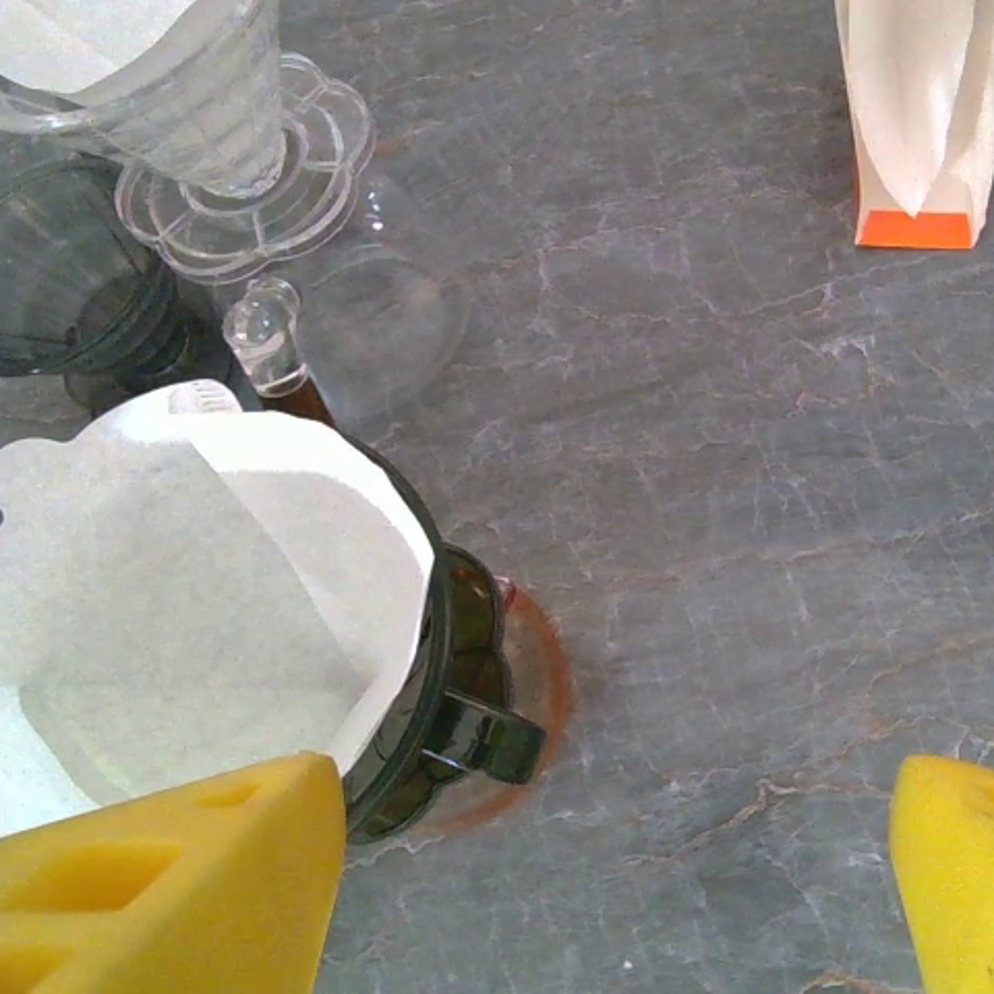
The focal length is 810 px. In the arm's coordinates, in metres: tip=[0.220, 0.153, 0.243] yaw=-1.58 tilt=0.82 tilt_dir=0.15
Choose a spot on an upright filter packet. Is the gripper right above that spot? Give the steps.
Upright filter packet: pixel (930, 104)
Going straight down, the gripper lands at: (719, 791)
Gap right in the picture ≈ 0.099 m
Gap up in the picture ≈ 0.254 m
Picture right, in the arm's axes = (cos(yaw), sin(yaw)) = (cos(-1.58), sin(-1.58)) = (-0.009, -1.000)
Picture up, in the arm's axes = (-sin(yaw), cos(yaw)) = (1.000, -0.009)
Move = gap right × picture right + gap up × picture up = 0.099 × (-0.009, -1.000) + 0.254 × (1.000, -0.009) = (0.253, -0.101) m
New position = tip + move = (0.220, 0.153) + (0.253, -0.101) = (0.473, 0.052) m
Length of the move = √(0.253² + (-0.101)²) = 0.272 m
Lined up (within 0.02 m)? 0.272 ≥ 0.02, so no
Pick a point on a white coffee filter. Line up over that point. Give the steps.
White coffee filter: pixel (174, 624)
Going straight down, the gripper lands at: (719, 791)
Gap right in the picture ≈ -0.116 m
Gap up in the picture ≈ 0.037 m
Picture right, in the arm's axes = (cos(yaw), sin(yaw)) = (cos(-1.58), sin(-1.58)) = (-0.009, -1.000)
Picture up, in the arm's axes = (-sin(yaw), cos(yaw)) = (1.000, -0.009)
Move = gap right × picture right + gap up × picture up = -0.116 × (-0.009, -1.000) + 0.037 × (1.000, -0.009) = (0.038, 0.116) m
New position = tip + move = (0.220, 0.153) + (0.038, 0.116) = (0.258, 0.269) m
Length of the move = √(0.038² + 0.116²) = 0.122 m
Lined up already (within 0.02 m)? 0.122 ≥ 0.02, so no
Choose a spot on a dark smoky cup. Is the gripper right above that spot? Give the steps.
Dark smoky cup: pixel (25, 288)
Going straight down, the gripper lands at: (719, 791)
Gap right in the picture ≈ -0.300 m
Gap up in the picture ≈ 0.215 m
Picture right, in the arm's axes = (cos(yaw), sin(yaw)) = (cos(-1.58), sin(-1.58)) = (-0.009, -1.000)
Picture up, in the arm's axes = (-sin(yaw), cos(yaw)) = (1.000, -0.009)
Move = gap right × picture right + gap up × picture up = -0.300 × (-0.009, -1.000) + 0.215 × (1.000, -0.009) = (0.218, 0.298) m
New position = tip + move = (0.220, 0.153) + (0.218, 0.298) = (0.438, 0.451) m
Length of the move = √(0.218² + 0.298²) = 0.369 m
Lined up (within 0.02 m)? 0.369 ≥ 0.02, so no
